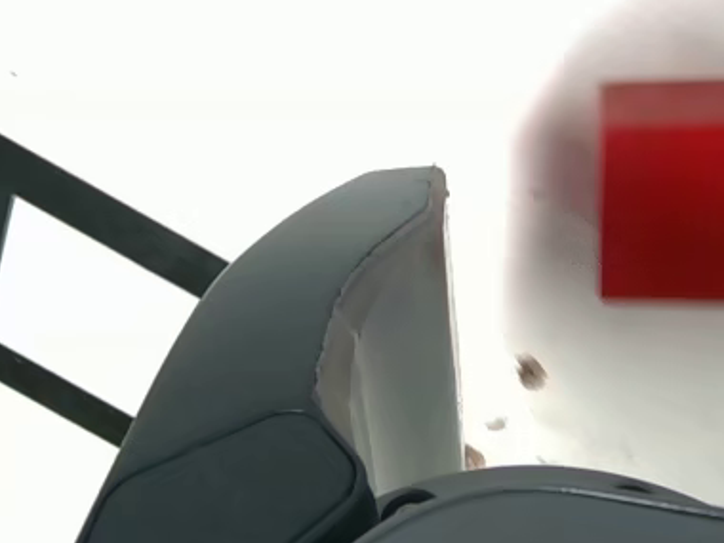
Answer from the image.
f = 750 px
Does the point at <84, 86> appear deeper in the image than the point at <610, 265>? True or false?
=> True
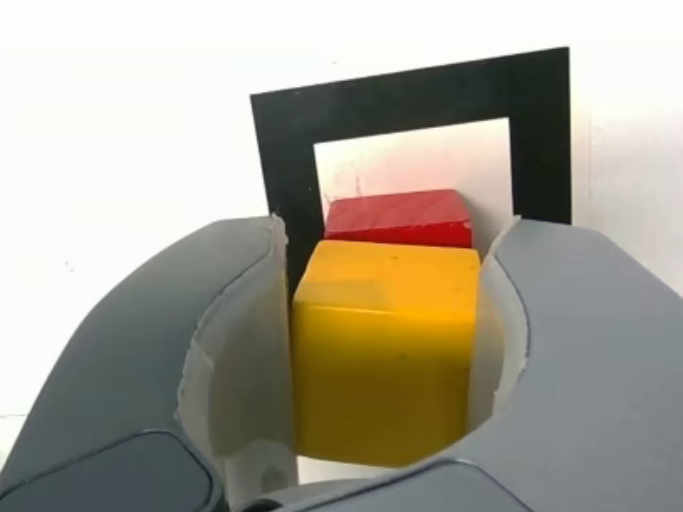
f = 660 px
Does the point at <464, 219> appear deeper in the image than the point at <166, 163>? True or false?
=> False
